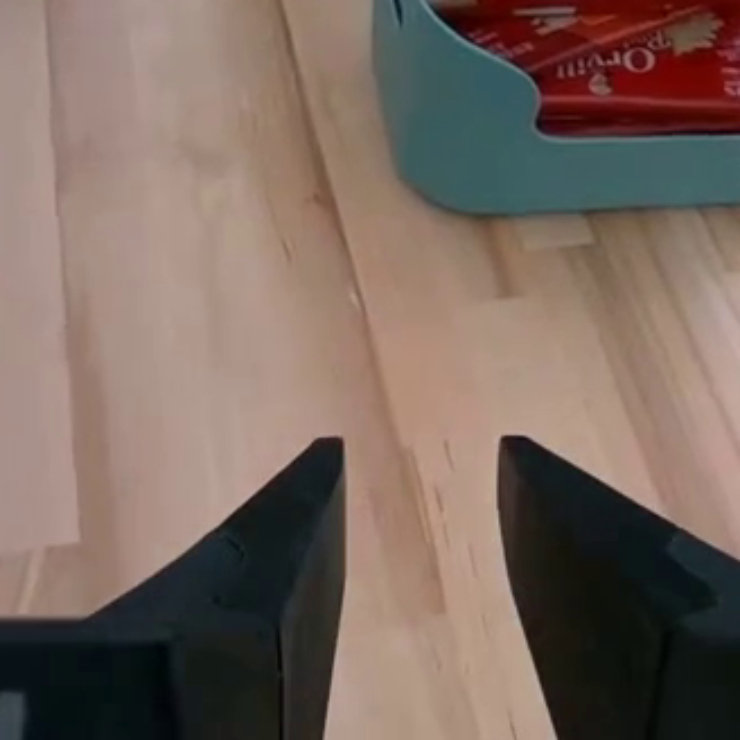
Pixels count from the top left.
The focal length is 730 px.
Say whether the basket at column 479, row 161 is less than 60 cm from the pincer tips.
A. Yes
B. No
A. Yes
